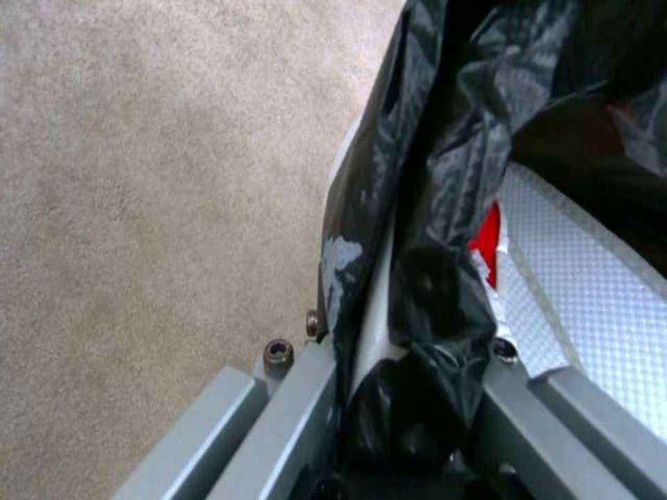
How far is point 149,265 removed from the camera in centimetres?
37.4

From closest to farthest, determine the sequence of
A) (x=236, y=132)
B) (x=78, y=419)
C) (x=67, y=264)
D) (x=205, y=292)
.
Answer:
(x=78, y=419) < (x=67, y=264) < (x=205, y=292) < (x=236, y=132)

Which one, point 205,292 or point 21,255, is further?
point 205,292

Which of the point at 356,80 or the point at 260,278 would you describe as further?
the point at 356,80

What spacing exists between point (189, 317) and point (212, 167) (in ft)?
0.535

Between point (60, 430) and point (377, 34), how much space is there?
86.8cm

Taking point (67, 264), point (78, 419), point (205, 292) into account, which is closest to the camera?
point (78, 419)

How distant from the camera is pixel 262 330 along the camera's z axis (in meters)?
0.426

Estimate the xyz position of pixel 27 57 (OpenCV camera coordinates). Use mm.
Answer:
(-336, -156, 370)

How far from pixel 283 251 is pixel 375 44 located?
22.20 inches

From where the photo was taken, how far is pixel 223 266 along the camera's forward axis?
1.390ft

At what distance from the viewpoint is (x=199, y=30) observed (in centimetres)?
52.7

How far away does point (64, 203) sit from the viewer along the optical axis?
1.131 feet

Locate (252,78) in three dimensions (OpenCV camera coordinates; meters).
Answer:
(-0.133, -0.210, 0.561)

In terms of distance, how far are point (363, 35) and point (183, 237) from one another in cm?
62.7

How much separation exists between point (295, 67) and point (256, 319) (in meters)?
0.385

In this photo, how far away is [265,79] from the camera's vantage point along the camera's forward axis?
0.578 m

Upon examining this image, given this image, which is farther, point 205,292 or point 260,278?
point 260,278

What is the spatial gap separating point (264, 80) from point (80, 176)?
12.09 inches

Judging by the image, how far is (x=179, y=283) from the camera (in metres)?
0.386

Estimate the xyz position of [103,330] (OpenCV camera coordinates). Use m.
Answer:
(-0.225, 0.062, 0.330)

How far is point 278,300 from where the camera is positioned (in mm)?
454

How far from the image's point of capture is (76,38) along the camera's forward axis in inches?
16.09
